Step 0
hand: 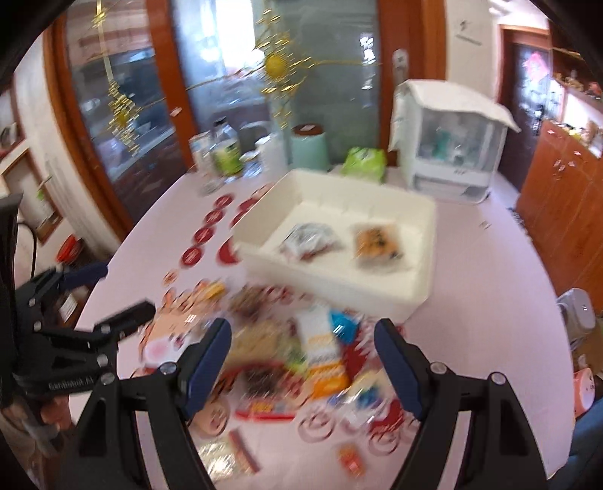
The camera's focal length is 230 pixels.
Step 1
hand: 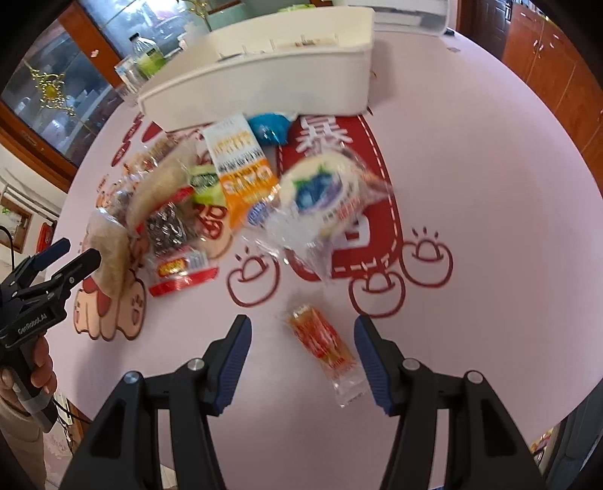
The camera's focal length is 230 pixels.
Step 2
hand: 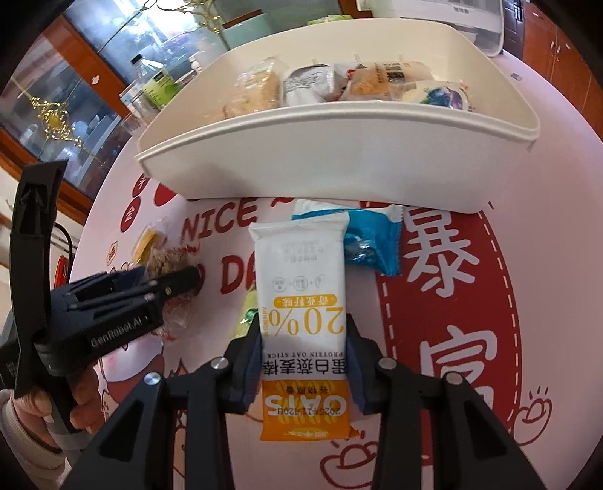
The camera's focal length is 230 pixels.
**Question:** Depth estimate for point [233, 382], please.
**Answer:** approximately 0.071 meters

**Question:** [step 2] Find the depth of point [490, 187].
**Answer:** approximately 0.098 meters

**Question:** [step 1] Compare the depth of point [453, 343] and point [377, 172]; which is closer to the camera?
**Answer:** point [453, 343]

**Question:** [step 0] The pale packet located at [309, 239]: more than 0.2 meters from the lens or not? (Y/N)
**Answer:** Y

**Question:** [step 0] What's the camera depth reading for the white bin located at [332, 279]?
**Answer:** approximately 0.296 meters

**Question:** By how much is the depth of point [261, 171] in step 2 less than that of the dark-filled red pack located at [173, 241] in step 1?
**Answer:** 0.031 meters

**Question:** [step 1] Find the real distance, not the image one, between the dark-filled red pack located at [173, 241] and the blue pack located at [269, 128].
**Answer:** approximately 0.138 meters

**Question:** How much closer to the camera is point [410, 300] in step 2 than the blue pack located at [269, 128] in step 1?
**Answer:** 0.064 meters

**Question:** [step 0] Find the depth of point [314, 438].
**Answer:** approximately 0.231 meters

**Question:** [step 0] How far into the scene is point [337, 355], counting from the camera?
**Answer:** approximately 0.279 meters

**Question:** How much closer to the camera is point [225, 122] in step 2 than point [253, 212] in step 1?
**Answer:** 0.045 meters

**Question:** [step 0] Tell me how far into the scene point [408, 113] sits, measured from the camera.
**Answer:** approximately 0.426 meters

